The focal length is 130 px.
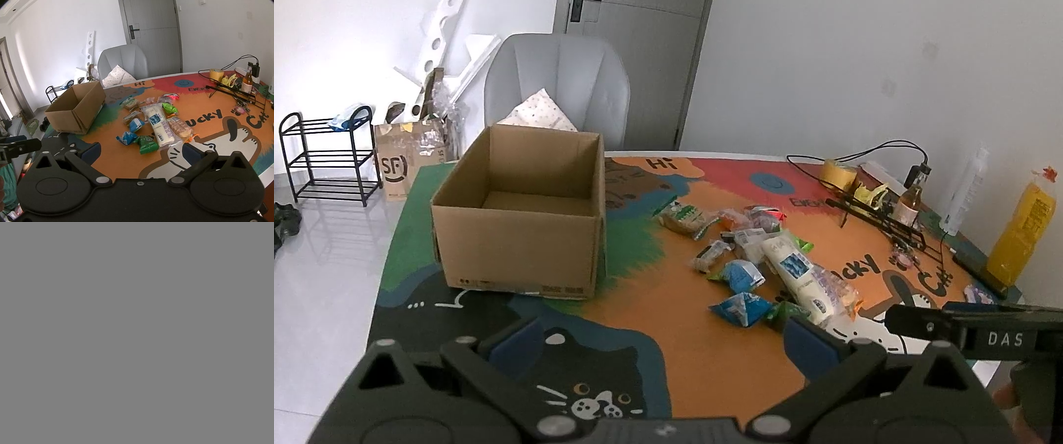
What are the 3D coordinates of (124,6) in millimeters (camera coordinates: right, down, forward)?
(-235, -1601, 1419)

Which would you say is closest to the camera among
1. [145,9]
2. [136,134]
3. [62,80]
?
[136,134]

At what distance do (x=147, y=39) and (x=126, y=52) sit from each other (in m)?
0.881

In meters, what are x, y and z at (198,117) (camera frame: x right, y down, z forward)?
(0.179, 0.014, 0.369)

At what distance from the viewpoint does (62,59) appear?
1.767m

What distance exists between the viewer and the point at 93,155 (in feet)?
0.356

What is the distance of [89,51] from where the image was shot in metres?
1.701

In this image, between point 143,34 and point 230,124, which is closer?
point 230,124

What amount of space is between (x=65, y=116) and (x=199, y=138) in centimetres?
38.5

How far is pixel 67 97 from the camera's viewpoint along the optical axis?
480mm

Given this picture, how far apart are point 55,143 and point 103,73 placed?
2.945 ft

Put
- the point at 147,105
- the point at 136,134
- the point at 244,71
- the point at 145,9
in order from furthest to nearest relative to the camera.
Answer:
the point at 145,9 > the point at 244,71 > the point at 147,105 > the point at 136,134

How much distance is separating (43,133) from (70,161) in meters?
2.226

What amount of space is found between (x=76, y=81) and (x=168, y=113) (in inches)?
70.74

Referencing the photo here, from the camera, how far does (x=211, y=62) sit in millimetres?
1135

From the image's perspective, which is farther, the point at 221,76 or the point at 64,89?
the point at 64,89

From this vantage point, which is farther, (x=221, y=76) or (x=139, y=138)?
(x=221, y=76)

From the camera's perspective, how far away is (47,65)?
178.2 centimetres

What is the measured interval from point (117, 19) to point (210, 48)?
4.552 ft

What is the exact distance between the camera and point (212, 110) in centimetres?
37.8

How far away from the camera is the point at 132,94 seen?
0.555 meters

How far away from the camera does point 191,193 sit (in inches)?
1.76

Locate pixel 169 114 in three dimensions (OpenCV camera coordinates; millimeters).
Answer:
(93, 6, 397)
